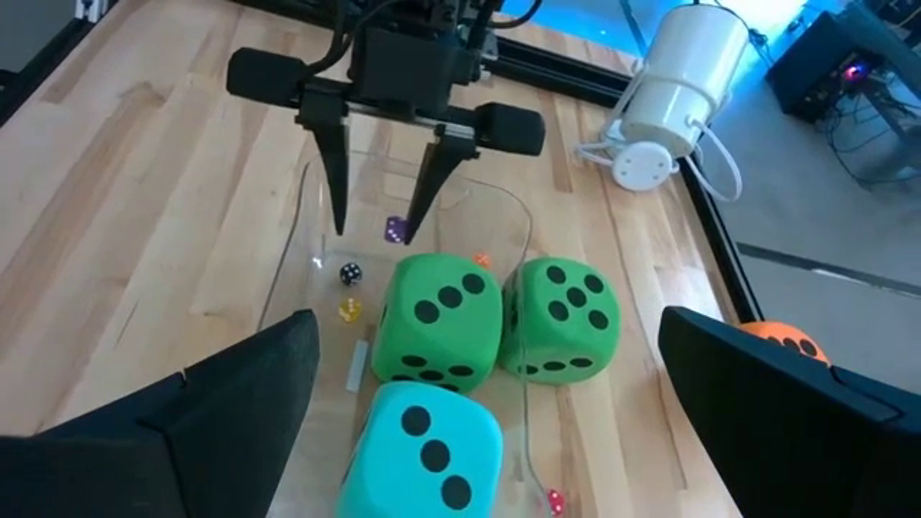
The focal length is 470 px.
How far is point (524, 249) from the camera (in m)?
0.48
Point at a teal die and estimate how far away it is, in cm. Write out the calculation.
Pixel: (426, 462)
Edges: (356, 449), (501, 449)
Apparent size = 501 - 356 = 145 px
Physical size ≈ 8.2 cm
Distance from the camera = focal length · physical size / apparent size = 470 · 8.2 / 145 = 26.6 cm
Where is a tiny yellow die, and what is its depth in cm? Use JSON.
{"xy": [350, 308], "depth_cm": 38.3}
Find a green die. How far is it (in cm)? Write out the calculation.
Pixel: (439, 333)
Edges: (383, 312), (501, 330)
Apparent size = √((501 - 383)² + (330 - 312)²) = 119 px
Physical size ≈ 8.0 cm
Distance from the camera = focal length · physical size / apparent size = 470 · 8.0 / 119 = 31.6 cm
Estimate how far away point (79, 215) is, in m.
0.36
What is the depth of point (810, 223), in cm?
245.7
